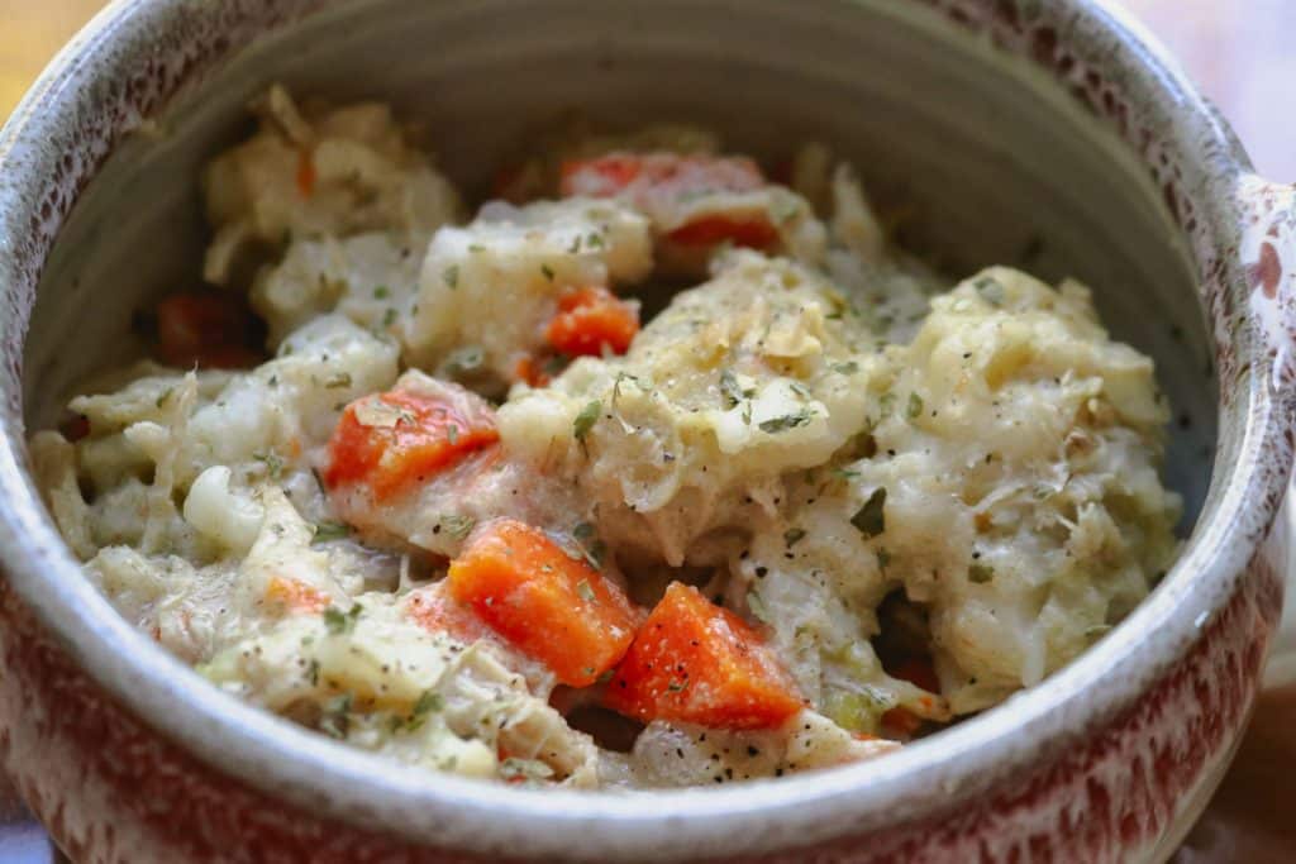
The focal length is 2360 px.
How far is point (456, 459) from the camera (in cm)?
23.4
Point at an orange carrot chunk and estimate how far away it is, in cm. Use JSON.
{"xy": [701, 669], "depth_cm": 21.5}
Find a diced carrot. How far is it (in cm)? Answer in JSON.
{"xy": [658, 176], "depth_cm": 26.8}
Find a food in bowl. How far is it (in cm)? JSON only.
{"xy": [606, 461], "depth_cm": 22.7}
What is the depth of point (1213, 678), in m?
0.20
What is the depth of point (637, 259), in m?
0.26
